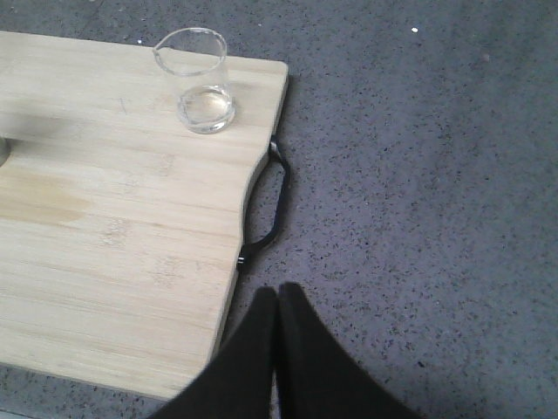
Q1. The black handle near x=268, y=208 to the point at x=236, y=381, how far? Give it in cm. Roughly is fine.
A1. Roughly 24 cm

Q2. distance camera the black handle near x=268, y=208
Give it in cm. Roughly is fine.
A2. Roughly 31 cm

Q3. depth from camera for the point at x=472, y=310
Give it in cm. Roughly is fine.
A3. Roughly 26 cm

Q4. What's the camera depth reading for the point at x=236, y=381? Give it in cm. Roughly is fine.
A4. Roughly 7 cm

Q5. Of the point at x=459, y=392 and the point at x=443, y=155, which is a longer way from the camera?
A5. The point at x=443, y=155

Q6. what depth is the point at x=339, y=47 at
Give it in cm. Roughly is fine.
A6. Roughly 41 cm

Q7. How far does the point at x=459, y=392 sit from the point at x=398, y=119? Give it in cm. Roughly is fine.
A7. Roughly 21 cm

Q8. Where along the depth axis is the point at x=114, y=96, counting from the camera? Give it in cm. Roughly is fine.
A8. Roughly 35 cm

